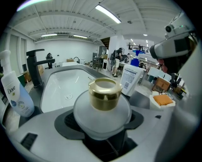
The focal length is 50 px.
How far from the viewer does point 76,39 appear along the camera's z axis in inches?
134.58

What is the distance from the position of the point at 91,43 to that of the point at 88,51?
118.0 centimetres

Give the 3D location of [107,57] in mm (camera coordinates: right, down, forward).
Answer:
(569, -2016, 3809)

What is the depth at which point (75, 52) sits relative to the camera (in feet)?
13.941

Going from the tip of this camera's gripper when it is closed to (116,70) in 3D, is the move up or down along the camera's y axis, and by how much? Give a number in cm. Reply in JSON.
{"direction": "up", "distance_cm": 64.8}

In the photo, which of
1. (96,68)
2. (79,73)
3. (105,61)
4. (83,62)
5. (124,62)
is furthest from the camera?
(83,62)

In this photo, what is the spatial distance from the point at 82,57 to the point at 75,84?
5.653 meters

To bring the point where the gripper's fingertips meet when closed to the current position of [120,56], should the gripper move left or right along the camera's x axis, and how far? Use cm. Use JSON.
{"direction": "right", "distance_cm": 94.6}

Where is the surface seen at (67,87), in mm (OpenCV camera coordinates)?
(-290, 53, 364)

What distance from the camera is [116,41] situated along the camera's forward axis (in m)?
2.906

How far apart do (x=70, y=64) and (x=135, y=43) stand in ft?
32.817

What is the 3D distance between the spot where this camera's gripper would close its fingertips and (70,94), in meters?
0.342

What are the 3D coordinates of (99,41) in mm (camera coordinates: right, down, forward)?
(-209, -4473, 4511)

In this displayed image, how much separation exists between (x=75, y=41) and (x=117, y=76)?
524.4 centimetres

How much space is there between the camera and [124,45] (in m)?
4.250

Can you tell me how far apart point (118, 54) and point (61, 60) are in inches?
201.59

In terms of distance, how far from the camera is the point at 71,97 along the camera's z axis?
314mm

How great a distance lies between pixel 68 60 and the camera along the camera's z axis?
3735 mm

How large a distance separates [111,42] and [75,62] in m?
3.170

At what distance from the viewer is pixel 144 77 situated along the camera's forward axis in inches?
85.14

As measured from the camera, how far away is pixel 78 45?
4085 mm

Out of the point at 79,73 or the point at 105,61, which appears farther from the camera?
the point at 105,61

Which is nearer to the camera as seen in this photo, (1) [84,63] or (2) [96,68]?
(2) [96,68]

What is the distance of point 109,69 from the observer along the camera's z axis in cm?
347.2

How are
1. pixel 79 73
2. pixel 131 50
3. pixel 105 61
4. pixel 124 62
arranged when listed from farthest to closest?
1. pixel 131 50
2. pixel 105 61
3. pixel 124 62
4. pixel 79 73

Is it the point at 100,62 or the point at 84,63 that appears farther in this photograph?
the point at 84,63

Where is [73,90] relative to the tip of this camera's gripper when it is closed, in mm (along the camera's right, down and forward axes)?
(-241, 27, 251)
